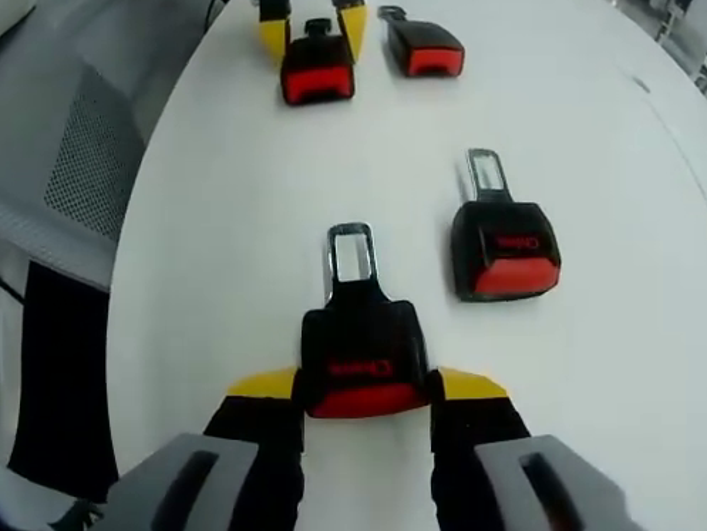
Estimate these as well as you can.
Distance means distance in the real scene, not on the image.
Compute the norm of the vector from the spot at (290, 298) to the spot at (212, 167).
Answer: About 4.3 inches.
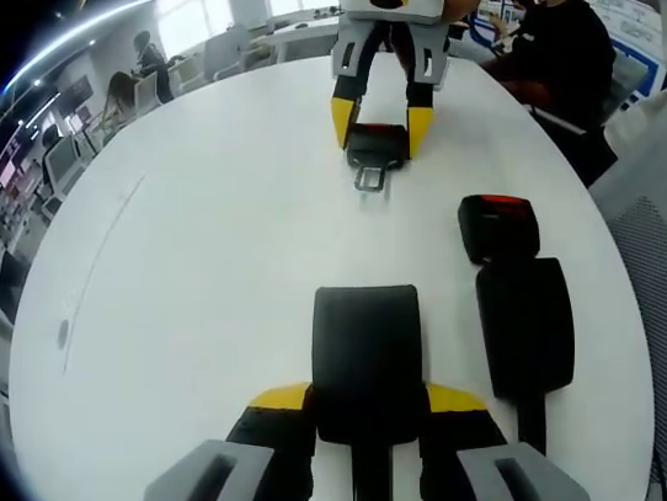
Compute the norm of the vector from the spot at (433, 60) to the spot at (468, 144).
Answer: About 3.9 inches.
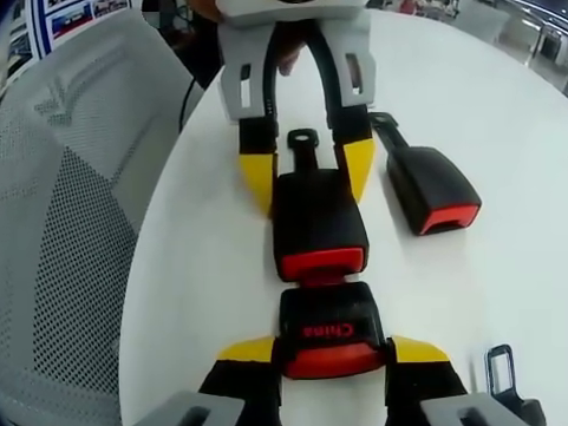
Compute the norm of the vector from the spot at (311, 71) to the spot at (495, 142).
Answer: About 11.7 inches.
